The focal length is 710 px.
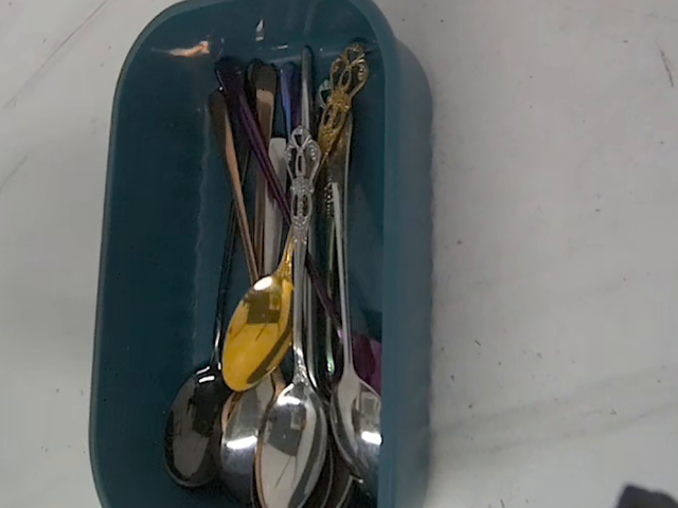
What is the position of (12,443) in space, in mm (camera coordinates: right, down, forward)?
(-228, 120, 500)

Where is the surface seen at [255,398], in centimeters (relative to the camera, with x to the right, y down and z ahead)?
(-4.3, 6.4, 36.5)

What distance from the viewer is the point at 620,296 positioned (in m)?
0.296

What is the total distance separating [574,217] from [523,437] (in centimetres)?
8.7

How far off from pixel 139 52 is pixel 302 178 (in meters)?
0.103

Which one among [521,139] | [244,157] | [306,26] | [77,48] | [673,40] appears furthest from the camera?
[77,48]

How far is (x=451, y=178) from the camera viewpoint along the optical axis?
33.2 cm

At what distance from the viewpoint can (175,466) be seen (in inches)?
15.05

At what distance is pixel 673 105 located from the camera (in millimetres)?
283

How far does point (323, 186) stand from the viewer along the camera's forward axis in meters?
0.357

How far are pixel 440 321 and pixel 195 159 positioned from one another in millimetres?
160

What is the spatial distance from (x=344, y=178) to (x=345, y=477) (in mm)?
124

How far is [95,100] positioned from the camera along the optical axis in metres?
0.466

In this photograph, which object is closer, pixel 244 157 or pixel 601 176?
pixel 601 176

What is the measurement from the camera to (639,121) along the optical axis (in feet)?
0.952

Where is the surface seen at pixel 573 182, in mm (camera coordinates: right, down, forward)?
(95, -29, 303)

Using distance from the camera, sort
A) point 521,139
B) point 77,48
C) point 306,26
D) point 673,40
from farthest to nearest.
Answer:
1. point 77,48
2. point 306,26
3. point 521,139
4. point 673,40

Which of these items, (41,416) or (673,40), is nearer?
(673,40)

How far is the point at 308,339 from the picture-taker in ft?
1.156

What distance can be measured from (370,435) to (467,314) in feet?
0.210

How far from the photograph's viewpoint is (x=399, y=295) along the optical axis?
0.275m

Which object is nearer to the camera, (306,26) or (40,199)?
(306,26)

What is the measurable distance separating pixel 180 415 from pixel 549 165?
0.220 meters
